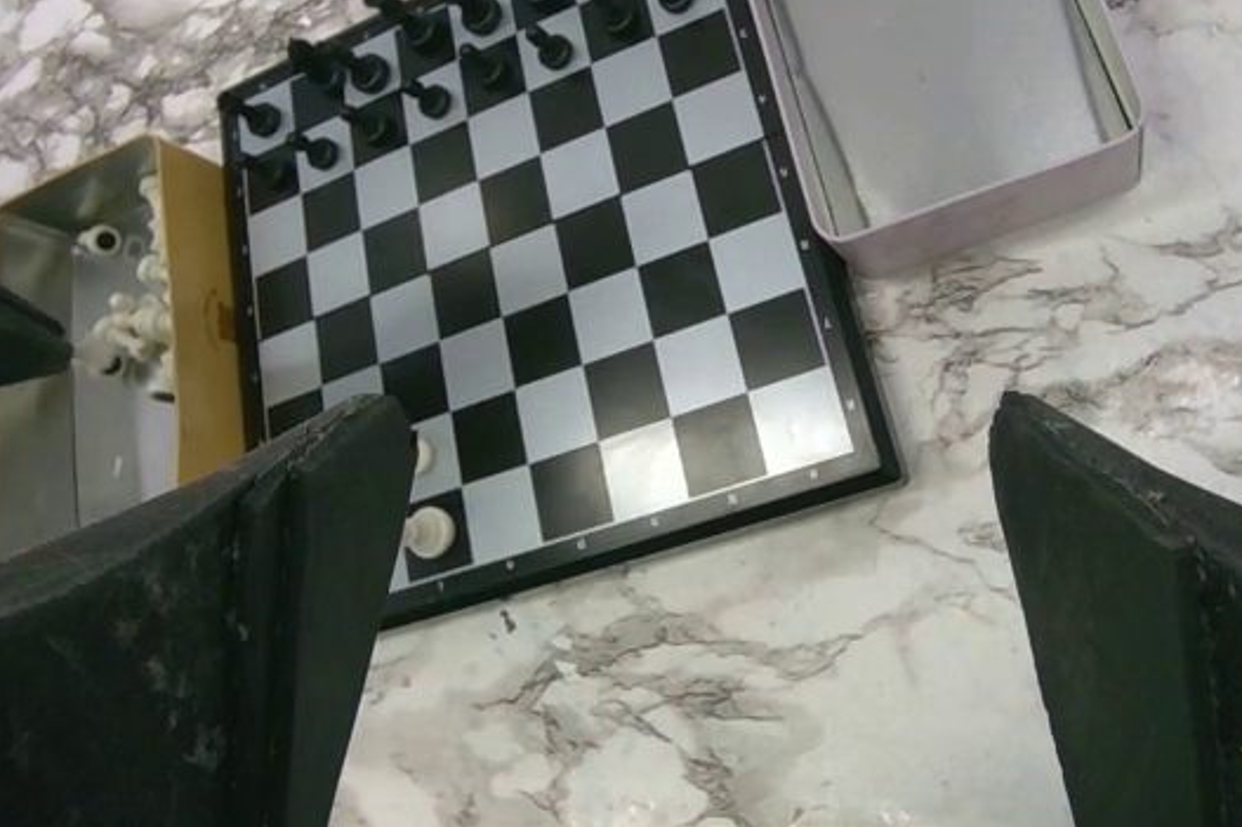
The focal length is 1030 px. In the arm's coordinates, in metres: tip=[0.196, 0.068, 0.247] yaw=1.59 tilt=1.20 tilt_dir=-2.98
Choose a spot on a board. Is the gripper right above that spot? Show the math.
Board: pixel (547, 269)
Going straight down, the gripper lands at: (954, 530)
Offset right in the picture ≈ -0.155 m
Offset up in the picture ≈ 0.109 m
Picture right, in the arm's axes = (cos(yaw), sin(yaw)) = (cos(1.59), sin(1.59)) = (-0.019, 1.000)
Picture up, in the arm's axes = (-sin(yaw), cos(yaw)) = (-1.000, -0.019)
Move = offset right × picture right + offset up × picture up = -0.155 × (-0.019, 1.000) + 0.109 × (-1.000, -0.019) = (-0.106, -0.157) m
New position = tip + move = (0.196, 0.068) + (-0.106, -0.157) = (0.090, -0.089) m
Length of the move = √((-0.106)² + (-0.157)²) = 0.189 m
Lined up (within 0.02 m)? 0.189 ≥ 0.02, so no
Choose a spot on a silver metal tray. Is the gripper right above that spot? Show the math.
Silver metal tray: pixel (929, 12)
Going straight down, the gripper lands at: (954, 530)
Offset right in the picture ≈ 0.006 m (measured parallel to the ground, though from here the point appears left of the landing spot)
Offset up in the picture ≈ 0.200 m
Picture right, in the arm's axes = (cos(yaw), sin(yaw)) = (cos(1.59), sin(1.59)) = (-0.019, 1.000)
Picture up, in the arm's axes = (-sin(yaw), cos(yaw)) = (-1.000, -0.019)
Move = offset right × picture right + offset up × picture up = 0.006 × (-0.019, 1.000) + 0.200 × (-1.000, -0.019) = (-0.200, 0.002) m
New position = tip + move = (0.196, 0.068) + (-0.200, 0.002) = (-0.004, 0.070) m
Length of the move = √((-0.200)² + 0.002²) = 0.200 m
Lined up (within 0.02 m)? 0.200 ≥ 0.02, so no
